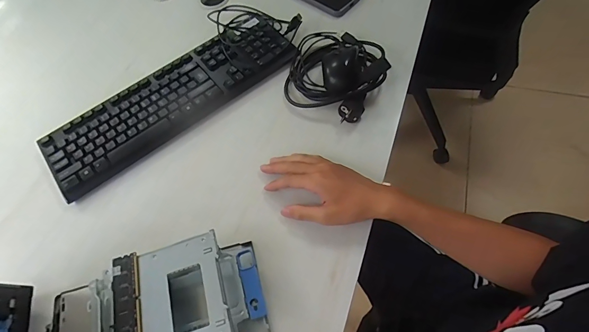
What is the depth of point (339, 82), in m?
0.558
